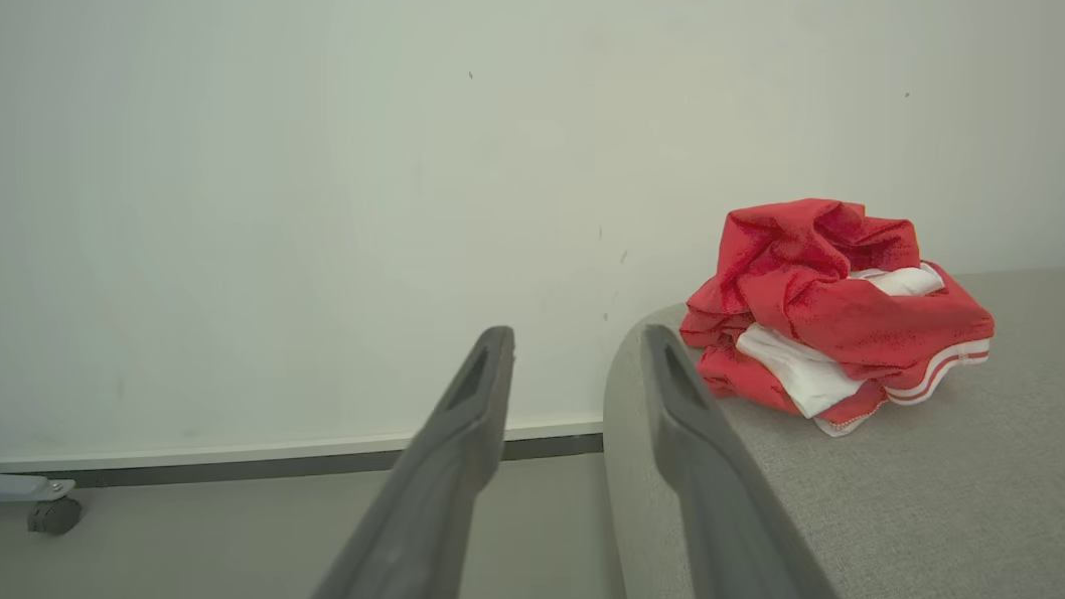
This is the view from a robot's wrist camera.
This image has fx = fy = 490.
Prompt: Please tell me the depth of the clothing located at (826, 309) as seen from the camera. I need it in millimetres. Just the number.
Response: 307

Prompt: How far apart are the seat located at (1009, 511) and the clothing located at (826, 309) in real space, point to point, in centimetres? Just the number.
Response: 15

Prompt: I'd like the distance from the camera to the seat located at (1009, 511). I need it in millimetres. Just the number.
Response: 262

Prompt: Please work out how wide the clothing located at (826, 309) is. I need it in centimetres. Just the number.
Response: 18

